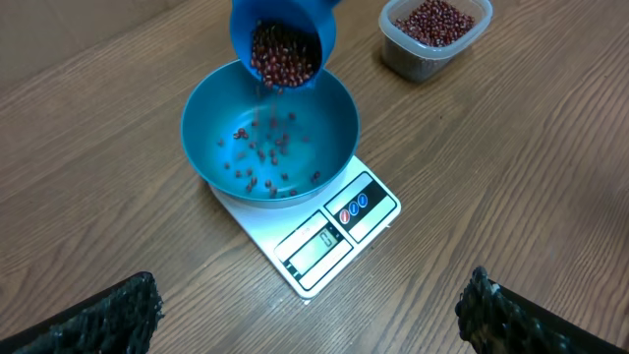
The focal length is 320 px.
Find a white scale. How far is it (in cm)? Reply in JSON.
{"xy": [311, 235], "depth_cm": 33.8}
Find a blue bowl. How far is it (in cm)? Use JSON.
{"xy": [311, 114], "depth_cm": 37.2}
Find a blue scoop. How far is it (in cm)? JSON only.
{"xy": [307, 15], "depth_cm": 23.4}
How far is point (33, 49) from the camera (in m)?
0.421
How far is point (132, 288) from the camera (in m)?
0.084
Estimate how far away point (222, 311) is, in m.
0.317
